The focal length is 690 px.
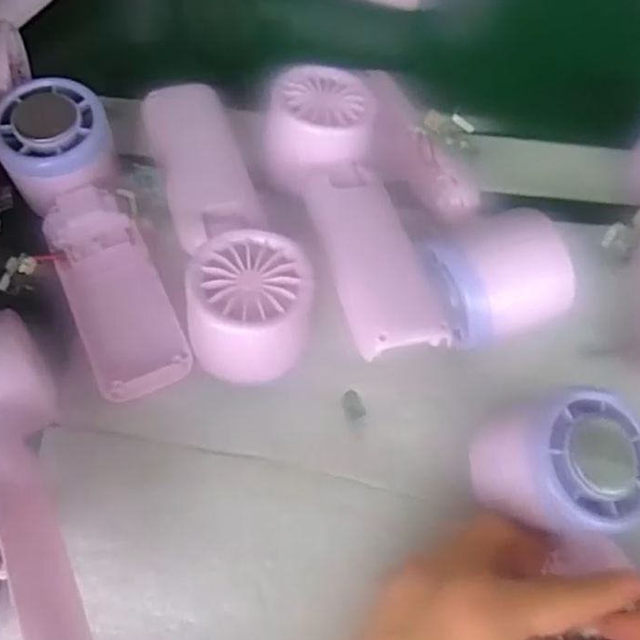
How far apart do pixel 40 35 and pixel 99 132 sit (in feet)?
0.62

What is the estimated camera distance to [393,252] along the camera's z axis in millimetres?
314

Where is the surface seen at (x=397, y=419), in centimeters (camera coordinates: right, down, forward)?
(3.7, 4.7, 33.2)

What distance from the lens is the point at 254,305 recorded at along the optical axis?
288mm

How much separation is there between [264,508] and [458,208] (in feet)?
0.55

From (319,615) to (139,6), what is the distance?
417 mm

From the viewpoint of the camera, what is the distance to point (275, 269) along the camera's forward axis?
30.0 centimetres

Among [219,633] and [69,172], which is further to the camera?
[69,172]

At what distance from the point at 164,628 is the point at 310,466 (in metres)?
0.09

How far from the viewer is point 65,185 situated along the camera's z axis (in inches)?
13.42

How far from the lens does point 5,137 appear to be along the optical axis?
329mm

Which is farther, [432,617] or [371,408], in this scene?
[371,408]

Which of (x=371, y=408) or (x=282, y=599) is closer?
(x=282, y=599)

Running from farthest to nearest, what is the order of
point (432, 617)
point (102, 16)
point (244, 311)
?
point (102, 16), point (244, 311), point (432, 617)

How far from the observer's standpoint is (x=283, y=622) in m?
0.29

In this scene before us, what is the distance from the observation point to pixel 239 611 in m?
0.29

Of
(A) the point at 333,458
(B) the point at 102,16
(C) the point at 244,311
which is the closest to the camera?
(C) the point at 244,311

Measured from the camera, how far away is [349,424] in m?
0.33

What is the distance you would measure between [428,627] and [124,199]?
0.23 meters

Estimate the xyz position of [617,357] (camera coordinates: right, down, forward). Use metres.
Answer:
(0.149, 0.018, 0.349)

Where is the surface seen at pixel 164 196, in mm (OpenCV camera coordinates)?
(-77, -61, 339)

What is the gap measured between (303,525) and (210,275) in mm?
116

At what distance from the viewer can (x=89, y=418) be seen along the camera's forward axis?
12.38 inches
